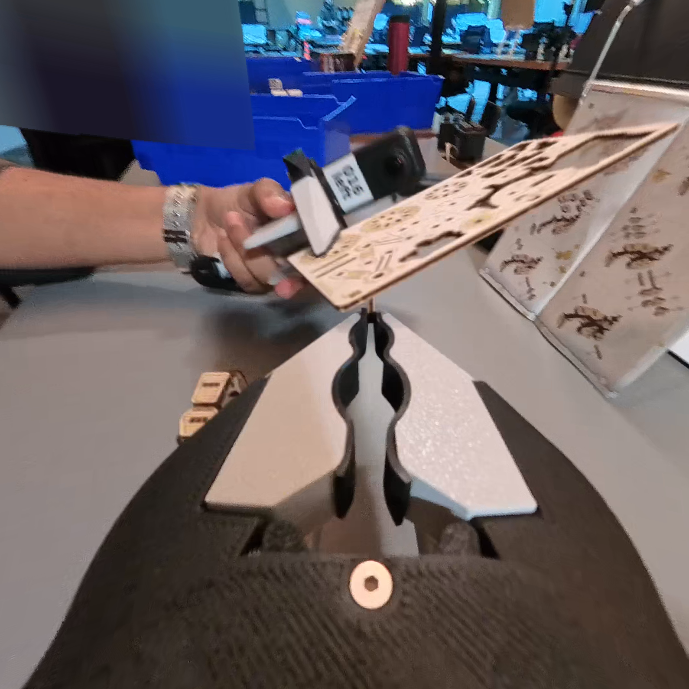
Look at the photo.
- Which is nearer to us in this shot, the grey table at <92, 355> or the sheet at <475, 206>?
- Closer: the sheet
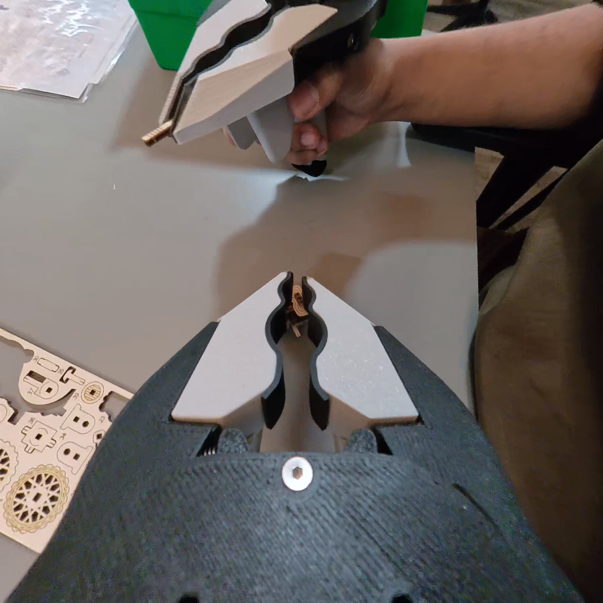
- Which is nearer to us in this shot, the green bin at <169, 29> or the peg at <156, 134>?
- Closer: the peg
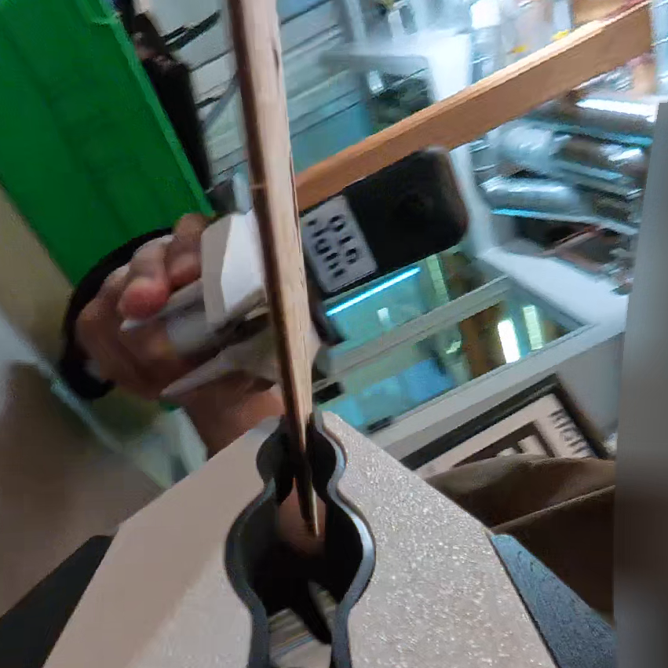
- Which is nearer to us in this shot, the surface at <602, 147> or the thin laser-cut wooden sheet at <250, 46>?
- Closer: the thin laser-cut wooden sheet at <250, 46>
